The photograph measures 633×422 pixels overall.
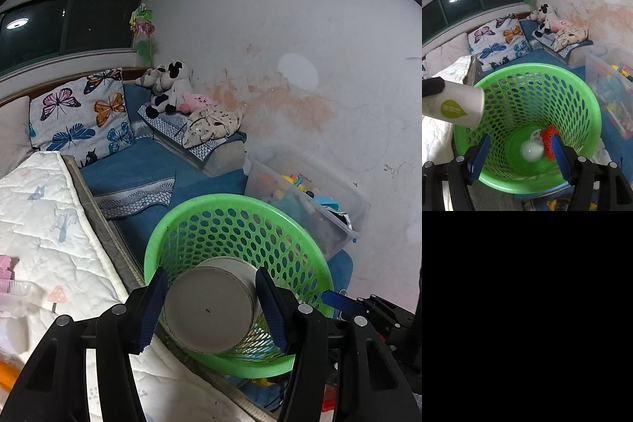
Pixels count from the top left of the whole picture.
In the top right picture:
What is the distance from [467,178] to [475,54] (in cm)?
116.6

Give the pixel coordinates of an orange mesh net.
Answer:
(547, 136)

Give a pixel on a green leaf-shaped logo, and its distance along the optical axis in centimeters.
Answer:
(453, 106), 12.4 centimeters

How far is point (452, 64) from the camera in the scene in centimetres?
48.7

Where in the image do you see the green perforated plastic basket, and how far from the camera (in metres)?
(593, 104), 0.177 metres

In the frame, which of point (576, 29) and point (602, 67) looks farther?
point (576, 29)

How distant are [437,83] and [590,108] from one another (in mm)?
229

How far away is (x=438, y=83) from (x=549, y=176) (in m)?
0.17

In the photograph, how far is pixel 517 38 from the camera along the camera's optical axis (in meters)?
1.02

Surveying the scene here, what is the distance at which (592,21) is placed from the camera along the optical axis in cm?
57.4

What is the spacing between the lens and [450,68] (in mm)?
459

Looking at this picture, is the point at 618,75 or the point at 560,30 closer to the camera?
the point at 618,75

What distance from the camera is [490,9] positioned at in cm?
131.9

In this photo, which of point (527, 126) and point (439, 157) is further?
point (527, 126)

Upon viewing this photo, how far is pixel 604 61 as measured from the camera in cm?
51.6

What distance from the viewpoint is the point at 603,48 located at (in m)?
0.49

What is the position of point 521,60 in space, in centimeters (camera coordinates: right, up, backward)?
(-5.3, 42.7, -104.7)

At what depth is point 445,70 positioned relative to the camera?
0.46m

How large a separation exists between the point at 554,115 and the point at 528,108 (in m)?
0.08

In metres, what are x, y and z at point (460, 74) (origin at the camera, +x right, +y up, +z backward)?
(-0.242, 0.112, -0.364)
